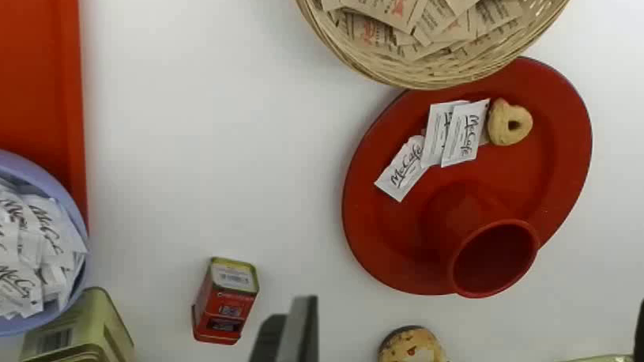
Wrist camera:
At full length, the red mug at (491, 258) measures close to 118 millimetres.
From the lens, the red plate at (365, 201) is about 555 millimetres away.
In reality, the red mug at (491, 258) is 80 millimetres wide.
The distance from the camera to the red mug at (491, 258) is 584 millimetres.
